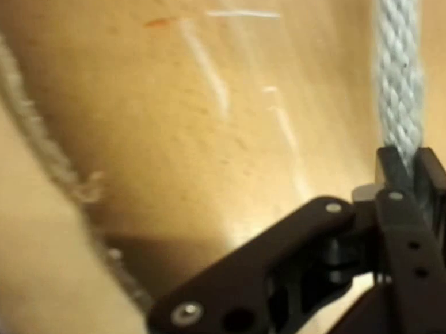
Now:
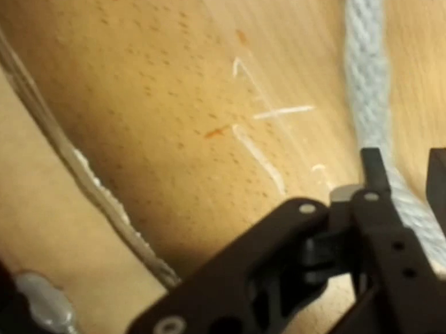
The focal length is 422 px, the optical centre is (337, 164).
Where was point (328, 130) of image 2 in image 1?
[292, 46]
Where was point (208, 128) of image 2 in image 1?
[150, 15]
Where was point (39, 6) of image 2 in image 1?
out of view
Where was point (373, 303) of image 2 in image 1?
on the gripper
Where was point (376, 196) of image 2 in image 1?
on the gripper
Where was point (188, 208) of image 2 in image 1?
[112, 110]
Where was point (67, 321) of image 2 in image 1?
out of view
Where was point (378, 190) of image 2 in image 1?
on the gripper
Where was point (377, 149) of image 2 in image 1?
moved
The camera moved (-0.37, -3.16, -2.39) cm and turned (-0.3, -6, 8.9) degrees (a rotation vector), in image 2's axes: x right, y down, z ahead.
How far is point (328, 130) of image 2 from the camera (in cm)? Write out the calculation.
Match in image 1: (292, 46)
Lens distortion: small
Corrected for the turn = (292, 46) rotated by (0.3, 6, -8.9) degrees = (318, 49)
Disparity in y = 49 - 130 = -81 px
Pixels from centre = 49 - 164 = -115 px
Depth = (focal length * move down - pixels from centre * move ahead) / disparity = (422 * (-3.16) - (-115) * (-2.39)) / (-81) = (-1333.52 - 274.85) / (-81) = -1608.37 / (-81) = 19.9 cm
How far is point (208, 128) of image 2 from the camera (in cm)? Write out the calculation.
Match in image 1: (150, 15)
Lens distortion: small
Corrected for the turn = (150, 15) rotated by (0.3, 6, -8.9) degrees = (181, 45)
Disparity in y = 45 - 128 = -83 px
Pixels from centre = 45 - 164 = -119 px
Depth = (focal length * move down - pixels from centre * move ahead) / disparity = (422 * (-3.16) - (-119) * (-2.39)) / (-83) = (-1333.52 - 284.41) / (-83) = -1617.93 / (-83) = 19.5 cm
